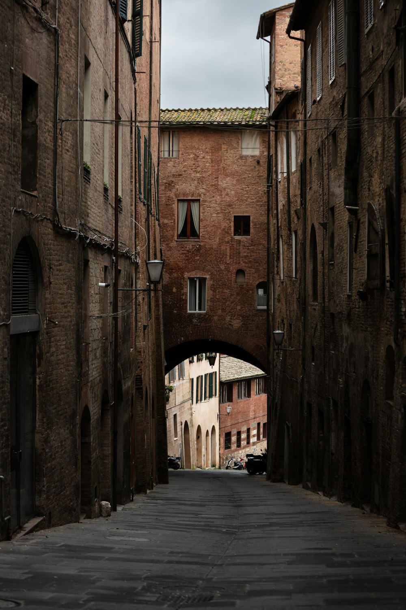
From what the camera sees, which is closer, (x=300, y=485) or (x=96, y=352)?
(x=96, y=352)

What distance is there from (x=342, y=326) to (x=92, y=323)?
19.2ft

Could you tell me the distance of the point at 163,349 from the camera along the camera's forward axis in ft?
100

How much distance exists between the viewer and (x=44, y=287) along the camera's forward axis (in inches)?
444

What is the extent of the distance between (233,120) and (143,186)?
9.34 meters

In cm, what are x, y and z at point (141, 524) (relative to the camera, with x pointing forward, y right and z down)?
(1351, -101, 359)

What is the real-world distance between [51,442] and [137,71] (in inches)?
563

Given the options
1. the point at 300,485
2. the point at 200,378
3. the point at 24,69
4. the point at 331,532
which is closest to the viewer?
the point at 24,69

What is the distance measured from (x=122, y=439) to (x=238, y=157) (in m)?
16.2

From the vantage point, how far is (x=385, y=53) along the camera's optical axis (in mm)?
13945

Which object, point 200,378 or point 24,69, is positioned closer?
point 24,69

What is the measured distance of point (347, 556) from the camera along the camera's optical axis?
9.56m

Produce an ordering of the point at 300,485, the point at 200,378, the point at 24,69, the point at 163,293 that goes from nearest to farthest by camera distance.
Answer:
the point at 24,69
the point at 300,485
the point at 163,293
the point at 200,378

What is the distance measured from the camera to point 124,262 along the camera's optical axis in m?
20.1

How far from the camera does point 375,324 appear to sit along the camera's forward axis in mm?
14672

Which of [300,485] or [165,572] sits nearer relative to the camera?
[165,572]

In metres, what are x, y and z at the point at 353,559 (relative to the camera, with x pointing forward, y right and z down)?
(9.24, 1.69, 2.85)

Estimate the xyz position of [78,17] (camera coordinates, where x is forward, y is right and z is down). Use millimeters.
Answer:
(13109, -1973, -4562)

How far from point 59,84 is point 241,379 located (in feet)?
145

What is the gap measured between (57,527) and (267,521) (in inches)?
183

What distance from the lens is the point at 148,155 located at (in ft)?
83.9

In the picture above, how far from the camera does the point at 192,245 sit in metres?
32.5

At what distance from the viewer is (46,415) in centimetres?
1131
